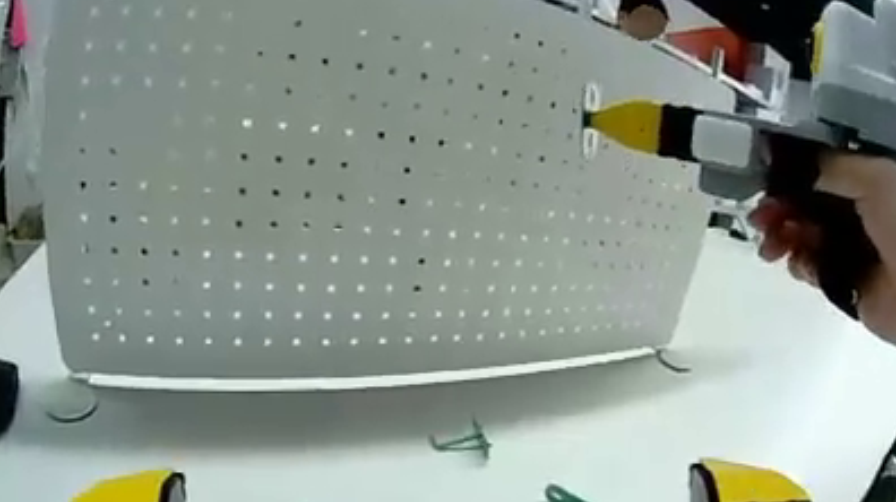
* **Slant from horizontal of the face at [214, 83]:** 90 deg
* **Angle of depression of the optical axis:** 17 deg
